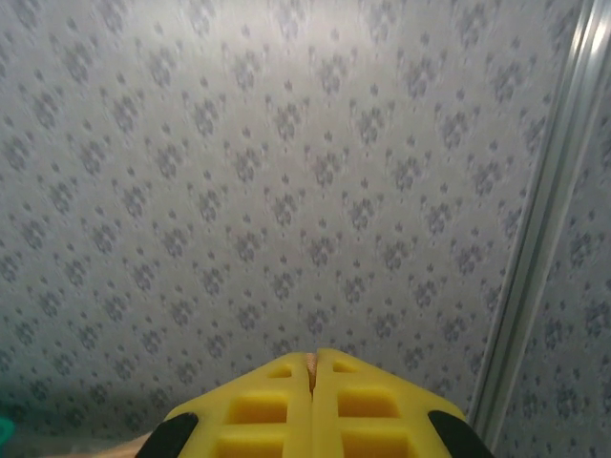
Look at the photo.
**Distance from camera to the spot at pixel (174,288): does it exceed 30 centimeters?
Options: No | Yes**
Yes

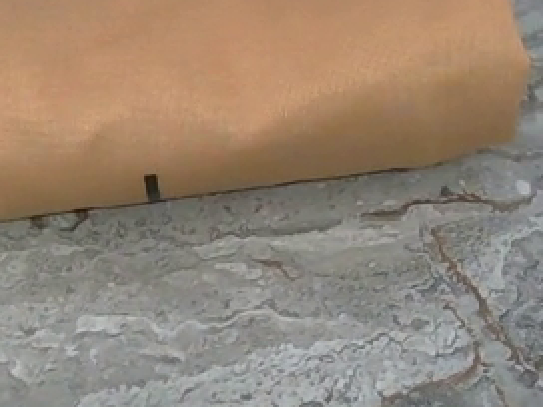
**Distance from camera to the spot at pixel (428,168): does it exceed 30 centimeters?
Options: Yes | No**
No

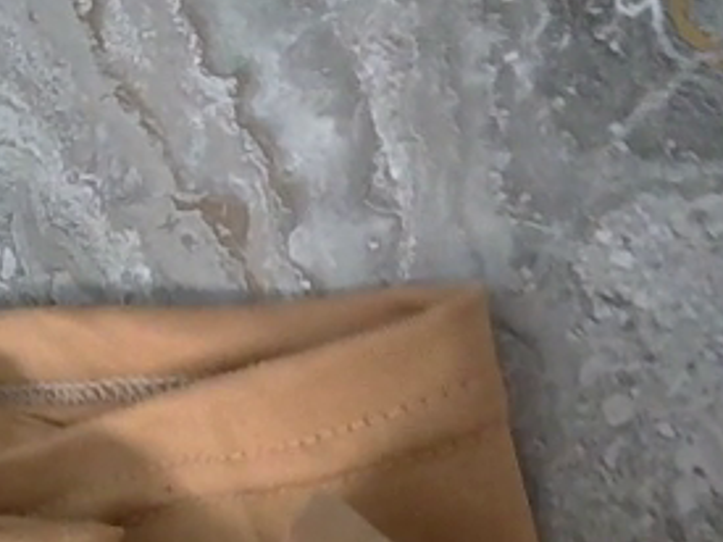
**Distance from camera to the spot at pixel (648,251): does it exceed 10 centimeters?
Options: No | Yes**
Yes

